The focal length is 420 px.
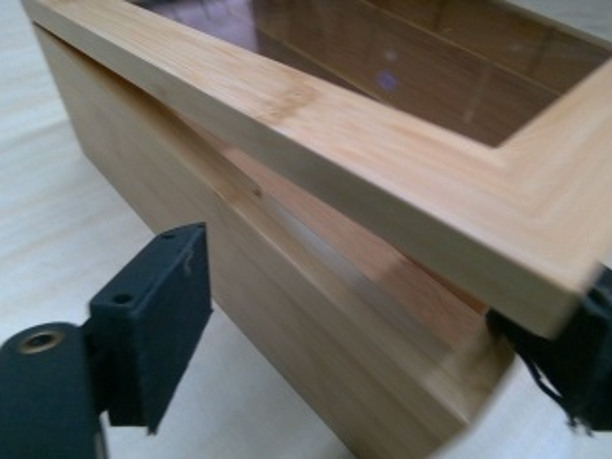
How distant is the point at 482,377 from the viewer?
3.57 inches

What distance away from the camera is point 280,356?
0.497 ft

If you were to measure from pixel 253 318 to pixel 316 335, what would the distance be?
0.134ft

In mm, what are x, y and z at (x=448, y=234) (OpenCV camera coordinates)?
(24, 1, 70)

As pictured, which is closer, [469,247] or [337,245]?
[469,247]

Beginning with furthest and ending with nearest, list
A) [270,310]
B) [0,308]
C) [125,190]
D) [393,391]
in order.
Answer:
[125,190] → [0,308] → [270,310] → [393,391]

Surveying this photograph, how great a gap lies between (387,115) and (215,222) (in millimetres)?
75

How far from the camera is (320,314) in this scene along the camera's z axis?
0.359ft

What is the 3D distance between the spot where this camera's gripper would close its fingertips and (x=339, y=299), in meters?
0.016

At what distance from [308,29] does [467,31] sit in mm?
101

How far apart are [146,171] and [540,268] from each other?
0.475 feet

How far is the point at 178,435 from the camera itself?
0.146m

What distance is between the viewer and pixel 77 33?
148 millimetres

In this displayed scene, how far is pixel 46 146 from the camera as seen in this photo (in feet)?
0.794

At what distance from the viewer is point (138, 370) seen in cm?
6.7

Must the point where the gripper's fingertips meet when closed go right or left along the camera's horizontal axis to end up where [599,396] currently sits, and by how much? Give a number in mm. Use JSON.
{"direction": "right", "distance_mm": 35}

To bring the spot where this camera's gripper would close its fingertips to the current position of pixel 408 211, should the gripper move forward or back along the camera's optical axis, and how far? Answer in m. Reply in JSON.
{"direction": "back", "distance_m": 0.039}

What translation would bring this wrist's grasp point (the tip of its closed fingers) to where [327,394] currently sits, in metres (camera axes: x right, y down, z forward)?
(-0.005, 0.046, 0.021)

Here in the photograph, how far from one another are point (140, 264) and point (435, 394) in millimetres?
66

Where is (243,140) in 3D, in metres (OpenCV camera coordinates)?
(-0.013, -0.018, 0.087)

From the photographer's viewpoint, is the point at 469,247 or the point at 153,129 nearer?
the point at 469,247

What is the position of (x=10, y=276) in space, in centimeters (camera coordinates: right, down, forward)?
(-12.9, 2.0, 18.3)

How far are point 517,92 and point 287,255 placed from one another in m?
0.151

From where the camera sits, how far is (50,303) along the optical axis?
176mm

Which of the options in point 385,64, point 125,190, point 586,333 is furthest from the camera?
point 385,64

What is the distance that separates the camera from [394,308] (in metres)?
0.100

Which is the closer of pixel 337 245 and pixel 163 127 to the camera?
pixel 163 127
